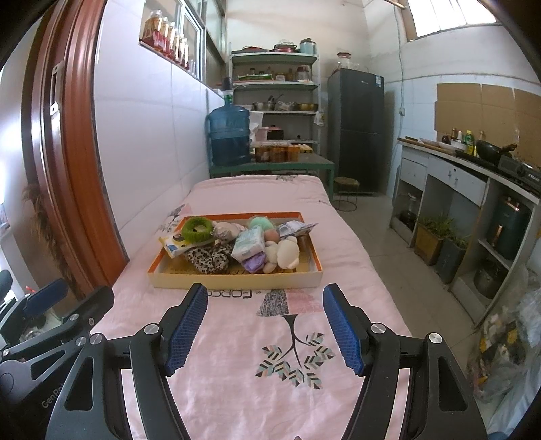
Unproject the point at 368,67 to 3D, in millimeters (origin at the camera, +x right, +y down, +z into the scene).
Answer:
(1397, -2254, 1946)

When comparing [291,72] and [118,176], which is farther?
[291,72]

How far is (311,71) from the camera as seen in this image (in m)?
2.015

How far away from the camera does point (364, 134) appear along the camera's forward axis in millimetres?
1984

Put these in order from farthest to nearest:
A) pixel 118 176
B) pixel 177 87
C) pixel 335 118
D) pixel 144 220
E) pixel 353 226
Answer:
pixel 335 118 → pixel 353 226 → pixel 177 87 → pixel 144 220 → pixel 118 176

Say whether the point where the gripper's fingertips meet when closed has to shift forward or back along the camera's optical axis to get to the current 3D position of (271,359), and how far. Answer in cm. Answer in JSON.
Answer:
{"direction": "forward", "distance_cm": 9.6}

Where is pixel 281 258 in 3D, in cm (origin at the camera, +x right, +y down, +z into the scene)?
(2.5, 4.6, 35.6)

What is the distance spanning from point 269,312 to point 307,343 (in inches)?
2.99

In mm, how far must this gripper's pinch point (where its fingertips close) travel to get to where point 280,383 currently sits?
155

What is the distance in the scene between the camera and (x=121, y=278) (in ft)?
1.162

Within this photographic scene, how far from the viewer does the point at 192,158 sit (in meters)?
0.937

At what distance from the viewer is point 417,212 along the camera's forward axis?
4.330 feet

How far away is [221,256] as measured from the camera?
0.366m

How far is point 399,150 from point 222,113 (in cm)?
198.9

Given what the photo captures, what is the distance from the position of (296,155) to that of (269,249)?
1082mm

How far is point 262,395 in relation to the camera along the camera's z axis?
0.593 ft

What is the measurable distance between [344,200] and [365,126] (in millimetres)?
904

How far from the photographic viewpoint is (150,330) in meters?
0.067

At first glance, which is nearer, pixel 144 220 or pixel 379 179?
pixel 144 220

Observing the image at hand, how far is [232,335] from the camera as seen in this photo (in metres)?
0.259

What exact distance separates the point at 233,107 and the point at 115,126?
99.0cm

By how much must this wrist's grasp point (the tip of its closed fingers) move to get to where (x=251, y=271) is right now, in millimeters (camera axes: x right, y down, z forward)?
(-29, 32, 226)

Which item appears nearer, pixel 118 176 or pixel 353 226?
pixel 118 176

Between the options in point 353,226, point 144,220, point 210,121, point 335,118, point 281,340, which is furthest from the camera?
point 335,118

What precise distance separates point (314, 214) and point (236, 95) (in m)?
2.254

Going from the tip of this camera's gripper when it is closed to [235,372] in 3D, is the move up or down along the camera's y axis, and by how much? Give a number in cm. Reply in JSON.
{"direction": "down", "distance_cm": 13.3}

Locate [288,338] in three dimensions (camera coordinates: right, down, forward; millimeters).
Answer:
(29, 143, 253)
